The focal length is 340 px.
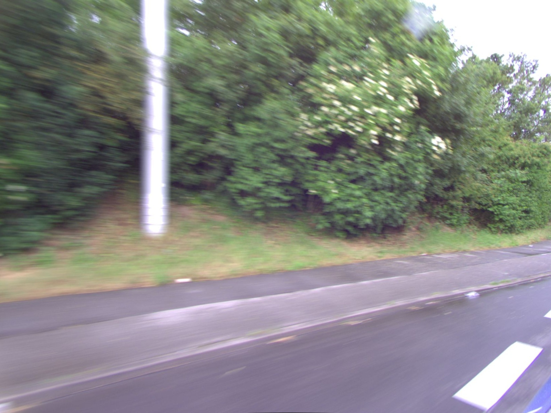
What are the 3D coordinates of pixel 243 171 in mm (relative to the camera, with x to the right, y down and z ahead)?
(-690, -753, 7615)

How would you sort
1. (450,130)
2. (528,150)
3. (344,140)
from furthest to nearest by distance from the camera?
1. (528,150)
2. (450,130)
3. (344,140)

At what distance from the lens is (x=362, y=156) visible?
847 centimetres

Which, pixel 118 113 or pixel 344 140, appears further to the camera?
pixel 344 140

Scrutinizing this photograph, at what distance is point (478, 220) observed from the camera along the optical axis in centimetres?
1341

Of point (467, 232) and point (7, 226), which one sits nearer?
point (7, 226)

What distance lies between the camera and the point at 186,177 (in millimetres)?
8328

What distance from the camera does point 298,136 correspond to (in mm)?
7744

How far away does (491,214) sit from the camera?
44.1 feet

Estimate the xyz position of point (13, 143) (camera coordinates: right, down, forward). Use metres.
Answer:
(-3.88, -0.91, 5.25)

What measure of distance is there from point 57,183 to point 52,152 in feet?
1.93

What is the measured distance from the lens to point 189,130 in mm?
7853

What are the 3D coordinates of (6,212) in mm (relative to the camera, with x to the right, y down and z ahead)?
(-4217, 91, 5566)

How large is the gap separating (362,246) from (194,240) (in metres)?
4.40

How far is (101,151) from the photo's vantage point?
266 inches

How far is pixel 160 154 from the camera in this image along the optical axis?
7.19 metres

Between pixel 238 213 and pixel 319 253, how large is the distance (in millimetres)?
2246

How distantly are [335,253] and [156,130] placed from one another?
183 inches

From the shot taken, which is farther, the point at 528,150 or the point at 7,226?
the point at 528,150

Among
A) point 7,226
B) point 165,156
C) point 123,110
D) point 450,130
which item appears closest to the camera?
point 7,226

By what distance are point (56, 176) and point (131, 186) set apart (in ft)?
6.85

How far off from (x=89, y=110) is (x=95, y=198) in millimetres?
1917

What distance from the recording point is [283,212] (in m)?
9.28
